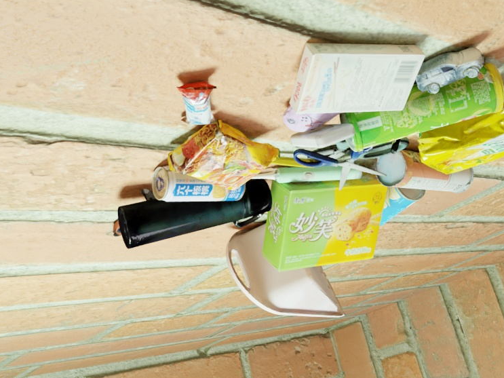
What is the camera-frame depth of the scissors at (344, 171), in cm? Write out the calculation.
Edges: (293, 153), (381, 175)
Real size across the view ≈ 14.4 cm
Apparent size = √((381 − 293)² + (175 − 153)²) = 91 px
Focal length ≈ 620 px
Depth = focal length × real size ÷ apparent size = 620 × 14.4 ÷ 91 = 98.1 cm
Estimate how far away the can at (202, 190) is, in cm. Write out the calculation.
Edges: (152, 180), (241, 197)
Real size across the view ≈ 13.8 cm
Apparent size = √((241 − 152)² + (197 − 180)²) = 91 px
Depth = focal length × real size ÷ apparent size = 620 × 13.8 ÷ 91 = 94.0 cm
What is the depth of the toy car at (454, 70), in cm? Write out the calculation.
Edges: (416, 82), (482, 55)
Real size across the view ≈ 9.3 cm
Apparent size = √((482 − 416)² + (82 − 55)²) = 71 px
Depth = focal length × real size ÷ apparent size = 620 × 9.3 ÷ 71 = 81.2 cm
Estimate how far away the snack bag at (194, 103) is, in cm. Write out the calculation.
Edges: (196, 81), (196, 125)
Real size across the view ≈ 5.2 cm
Apparent size = 125 − 81 = 44 px
Depth = focal length × real size ÷ apparent size = 620 × 5.2 ÷ 44 = 73.3 cm
